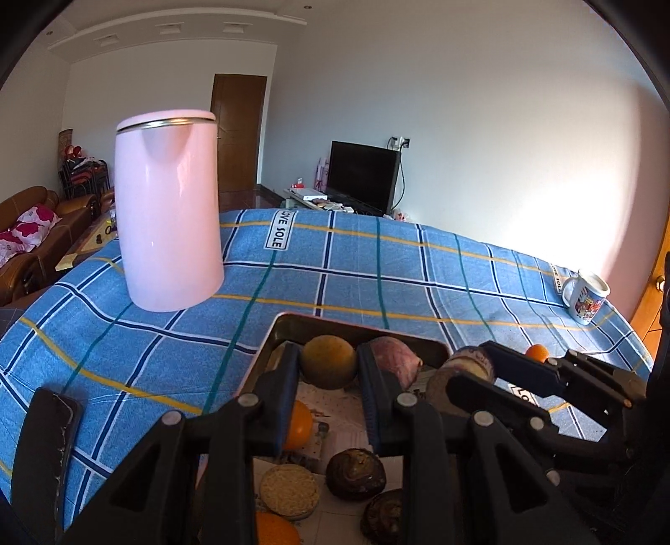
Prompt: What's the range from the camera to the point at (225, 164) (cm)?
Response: 362.6 centimeters

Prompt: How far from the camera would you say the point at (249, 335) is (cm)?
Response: 24.4 centimeters

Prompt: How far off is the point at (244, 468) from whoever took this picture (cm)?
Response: 5.1 centimeters

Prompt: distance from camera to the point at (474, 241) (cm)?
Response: 43.5 centimeters

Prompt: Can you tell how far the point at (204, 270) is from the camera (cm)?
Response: 27.5 centimeters

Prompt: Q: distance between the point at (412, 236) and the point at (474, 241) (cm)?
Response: 14.1 centimeters

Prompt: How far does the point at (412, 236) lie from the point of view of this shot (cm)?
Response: 41.9 centimeters

